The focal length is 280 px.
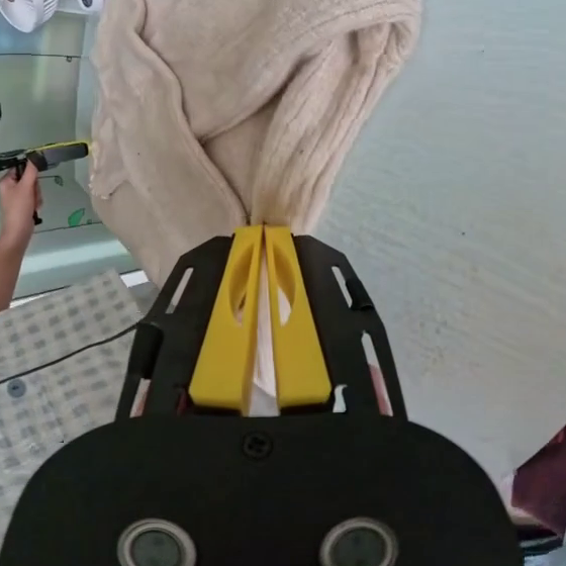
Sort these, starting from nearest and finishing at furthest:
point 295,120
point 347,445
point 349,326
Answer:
point 347,445, point 349,326, point 295,120

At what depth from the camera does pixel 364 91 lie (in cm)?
10.5

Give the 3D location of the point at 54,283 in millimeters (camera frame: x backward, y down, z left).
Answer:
(-682, 34, 675)

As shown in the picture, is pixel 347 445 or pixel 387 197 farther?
pixel 387 197

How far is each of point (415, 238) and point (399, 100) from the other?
0.066 meters

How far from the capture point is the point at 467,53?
80 mm

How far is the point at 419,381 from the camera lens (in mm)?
152

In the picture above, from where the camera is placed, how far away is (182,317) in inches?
3.12

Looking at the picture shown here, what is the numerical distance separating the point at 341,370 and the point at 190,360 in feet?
0.124

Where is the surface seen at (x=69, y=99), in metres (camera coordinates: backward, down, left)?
(-0.456, -0.413, 0.513)

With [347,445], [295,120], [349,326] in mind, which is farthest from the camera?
[295,120]

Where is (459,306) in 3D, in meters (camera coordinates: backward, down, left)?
(-0.126, 0.015, -0.085)

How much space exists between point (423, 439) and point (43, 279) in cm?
93.6

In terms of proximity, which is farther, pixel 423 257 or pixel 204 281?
pixel 423 257

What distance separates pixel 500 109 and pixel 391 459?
0.418 feet

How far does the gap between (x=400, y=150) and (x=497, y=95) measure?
0.052 m

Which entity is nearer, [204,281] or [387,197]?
[204,281]

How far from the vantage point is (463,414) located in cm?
14.0

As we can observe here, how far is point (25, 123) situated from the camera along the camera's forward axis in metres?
0.415

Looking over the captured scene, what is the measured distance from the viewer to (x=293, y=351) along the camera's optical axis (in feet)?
0.243

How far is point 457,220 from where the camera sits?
0.372 feet

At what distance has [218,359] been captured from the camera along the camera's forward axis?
7.1 cm

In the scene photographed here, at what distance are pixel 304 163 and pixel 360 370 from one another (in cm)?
9.6
